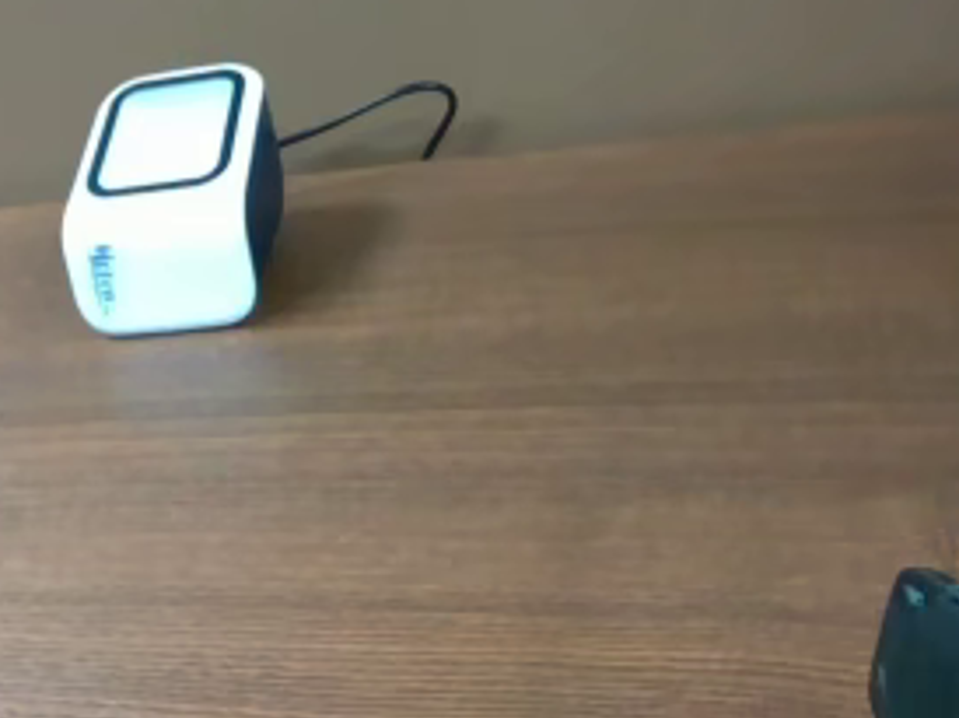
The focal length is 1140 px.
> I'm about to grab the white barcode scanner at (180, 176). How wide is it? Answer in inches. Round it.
4 in
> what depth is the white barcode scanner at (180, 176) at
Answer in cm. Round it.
52 cm
